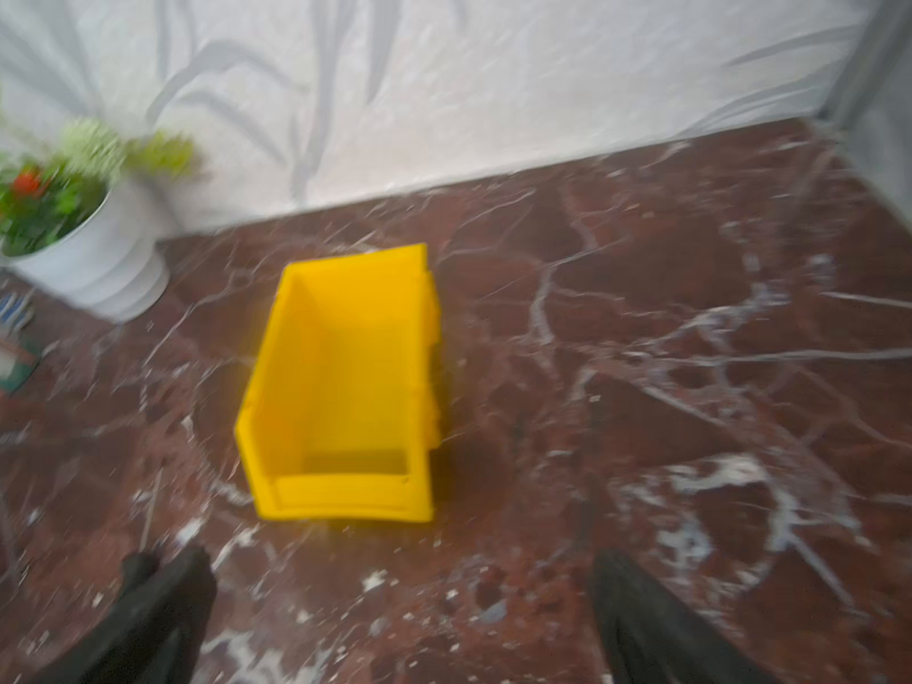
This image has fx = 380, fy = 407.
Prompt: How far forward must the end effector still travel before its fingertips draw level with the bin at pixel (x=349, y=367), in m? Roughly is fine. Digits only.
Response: 0.24

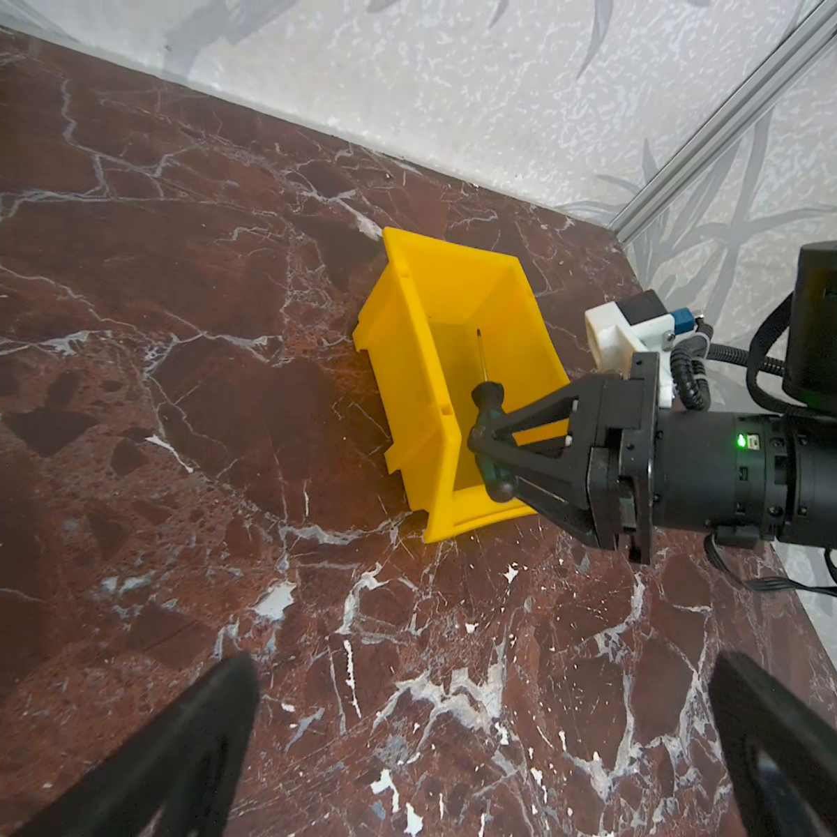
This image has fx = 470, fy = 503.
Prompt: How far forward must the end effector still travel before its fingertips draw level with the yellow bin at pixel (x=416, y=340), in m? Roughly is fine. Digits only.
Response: 0.20

